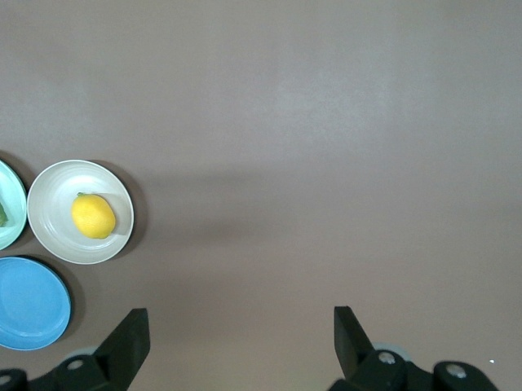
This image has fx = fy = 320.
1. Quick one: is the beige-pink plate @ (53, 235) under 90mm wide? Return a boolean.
false
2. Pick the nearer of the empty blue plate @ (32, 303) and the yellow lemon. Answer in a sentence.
The yellow lemon sits closer.
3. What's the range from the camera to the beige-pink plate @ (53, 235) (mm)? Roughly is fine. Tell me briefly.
591mm from the camera.
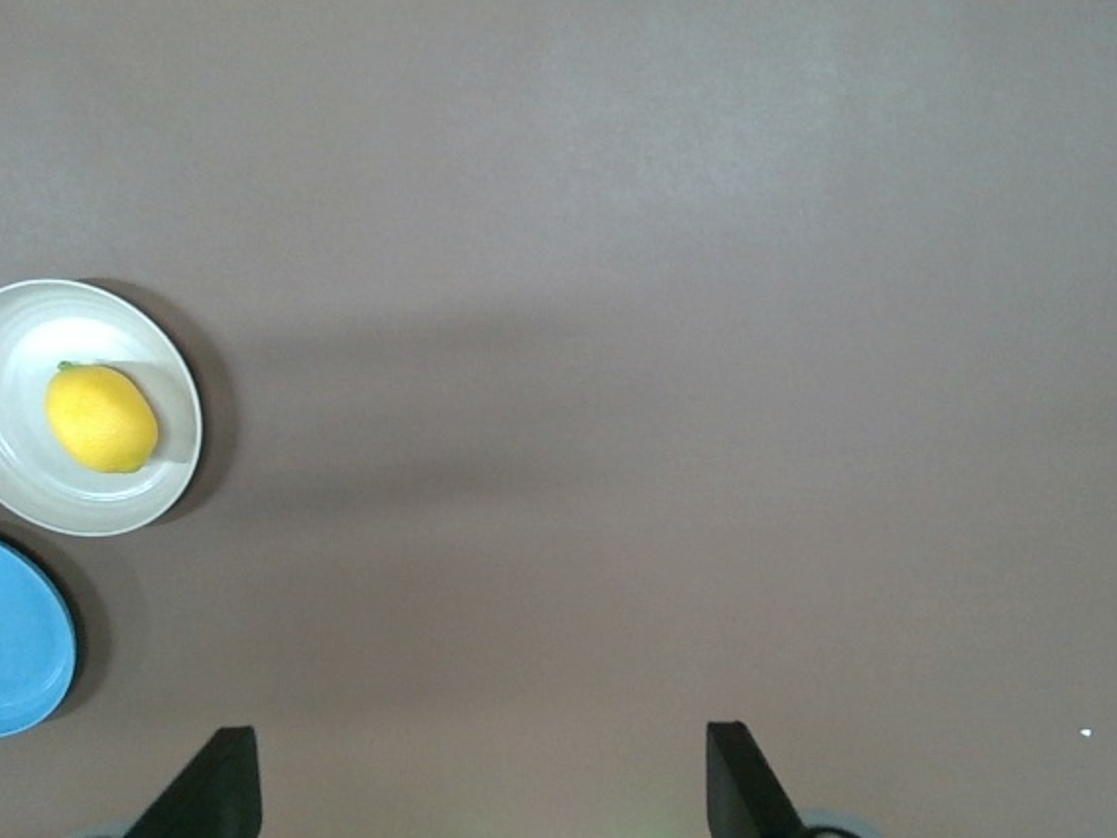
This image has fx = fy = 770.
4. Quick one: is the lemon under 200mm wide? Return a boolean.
true
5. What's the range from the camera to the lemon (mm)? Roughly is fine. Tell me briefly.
531mm from the camera.
